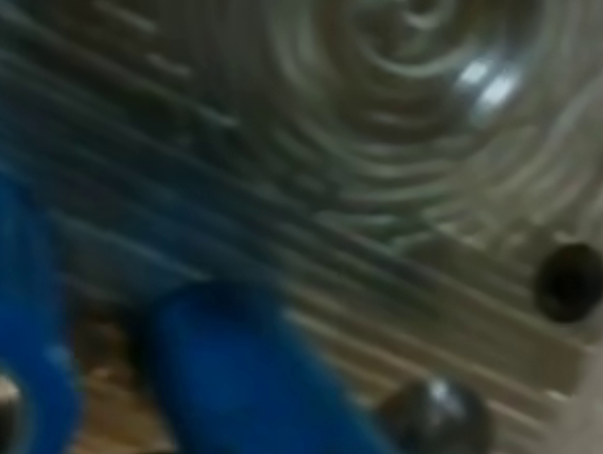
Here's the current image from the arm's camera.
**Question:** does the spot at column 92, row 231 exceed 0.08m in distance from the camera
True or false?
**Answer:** True

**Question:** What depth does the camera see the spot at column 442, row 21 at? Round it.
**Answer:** Around 0.14m.

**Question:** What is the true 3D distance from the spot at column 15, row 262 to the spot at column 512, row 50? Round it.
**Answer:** Approximately 0.07m.

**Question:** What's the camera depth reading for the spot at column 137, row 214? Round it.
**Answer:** 0.14m from the camera.

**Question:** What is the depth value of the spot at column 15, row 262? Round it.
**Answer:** 0.11m.

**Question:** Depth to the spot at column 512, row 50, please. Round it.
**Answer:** Roughly 0.15m from the viewpoint.

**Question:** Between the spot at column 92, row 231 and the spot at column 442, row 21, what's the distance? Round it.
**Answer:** About 0.05m, straight-line.

